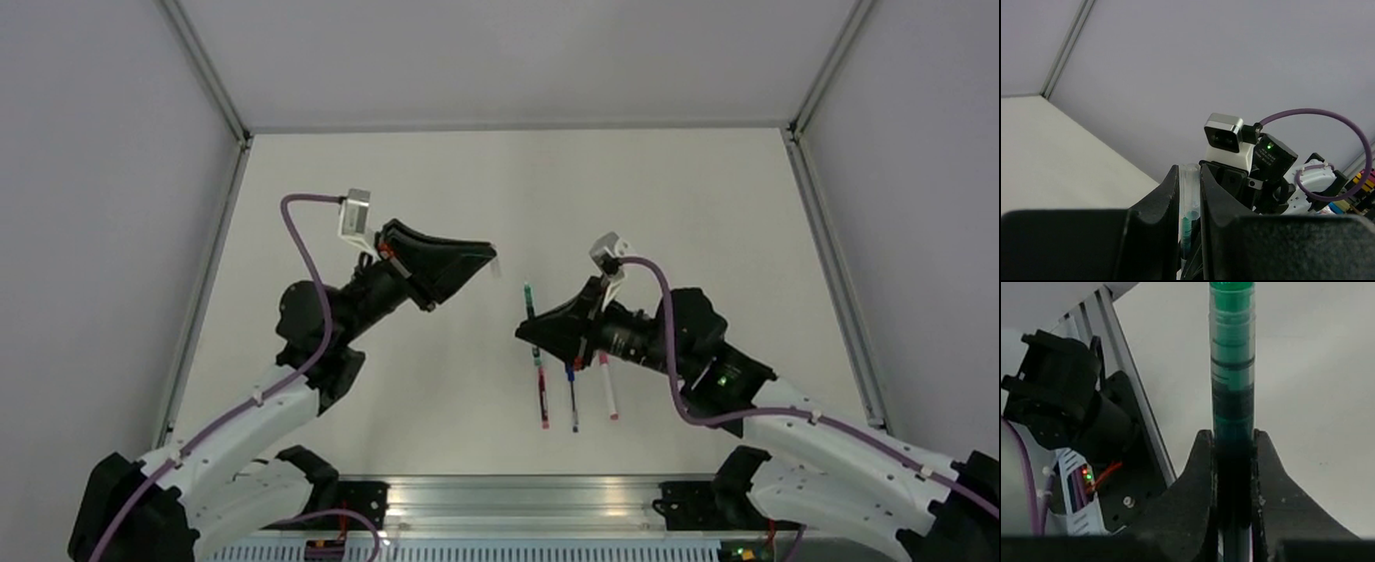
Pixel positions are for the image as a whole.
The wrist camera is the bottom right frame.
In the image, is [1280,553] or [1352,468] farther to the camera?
[1352,468]

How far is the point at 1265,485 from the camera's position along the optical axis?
10.2cm

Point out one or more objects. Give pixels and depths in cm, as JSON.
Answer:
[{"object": "green pen", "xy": [1232, 360], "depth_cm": 10.6}]

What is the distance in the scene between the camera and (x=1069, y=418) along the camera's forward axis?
461 mm

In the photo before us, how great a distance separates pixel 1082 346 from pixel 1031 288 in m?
0.32

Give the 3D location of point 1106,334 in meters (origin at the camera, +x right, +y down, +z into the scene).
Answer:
(-0.108, -0.120, 0.688)

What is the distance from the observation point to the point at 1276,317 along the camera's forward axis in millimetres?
526

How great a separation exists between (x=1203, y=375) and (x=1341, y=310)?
16.0 centimetres

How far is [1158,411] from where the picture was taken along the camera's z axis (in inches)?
21.86

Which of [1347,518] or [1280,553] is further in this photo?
[1347,518]

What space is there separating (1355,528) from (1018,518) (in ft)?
1.26

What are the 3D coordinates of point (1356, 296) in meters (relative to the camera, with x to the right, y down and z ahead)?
(0.168, -0.125, 0.477)

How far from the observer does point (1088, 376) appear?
476 mm

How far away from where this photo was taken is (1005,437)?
0.69m

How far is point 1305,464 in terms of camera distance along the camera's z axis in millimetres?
420

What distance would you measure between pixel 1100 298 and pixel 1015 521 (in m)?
0.34

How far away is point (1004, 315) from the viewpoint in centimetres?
76.4

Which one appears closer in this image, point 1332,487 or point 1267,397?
point 1332,487
